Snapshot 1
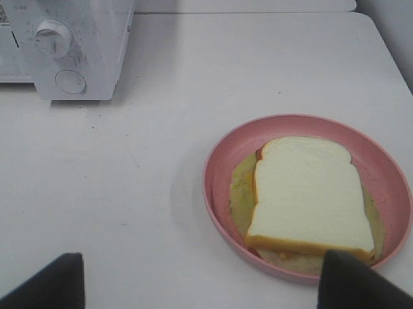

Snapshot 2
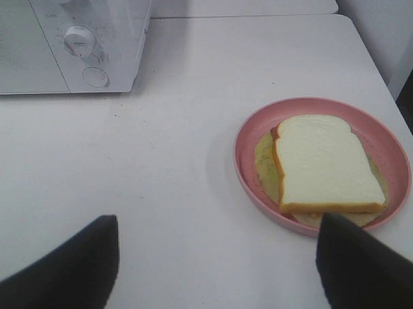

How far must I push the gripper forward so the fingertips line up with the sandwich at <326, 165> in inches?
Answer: 10 inches along the approach axis.
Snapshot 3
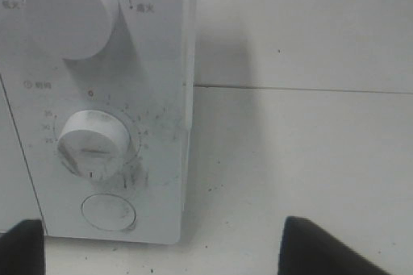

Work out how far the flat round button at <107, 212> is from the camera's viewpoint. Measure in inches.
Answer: About 10 inches.
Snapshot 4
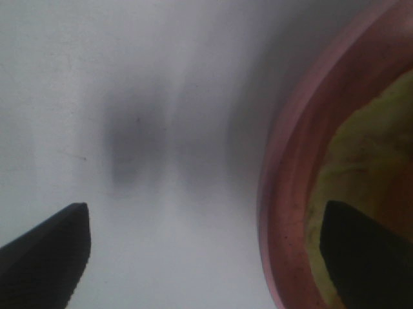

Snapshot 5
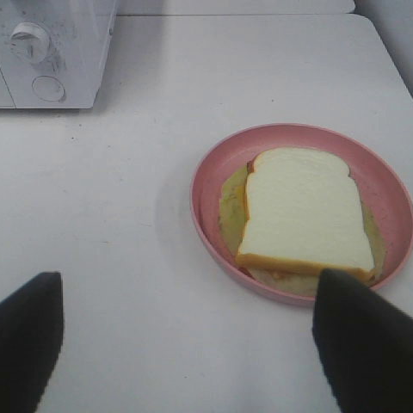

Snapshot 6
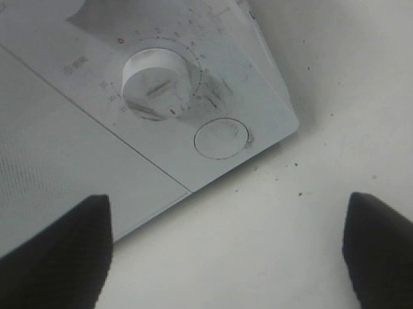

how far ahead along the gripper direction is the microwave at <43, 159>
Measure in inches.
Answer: Around 5 inches to go.
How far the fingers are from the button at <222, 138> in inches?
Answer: The gap is 5 inches.
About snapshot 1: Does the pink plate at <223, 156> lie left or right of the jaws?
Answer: Right!
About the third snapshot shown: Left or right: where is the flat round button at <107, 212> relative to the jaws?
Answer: Left, judging by the image.
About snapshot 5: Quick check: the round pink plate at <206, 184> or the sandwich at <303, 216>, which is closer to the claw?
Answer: closer: the sandwich
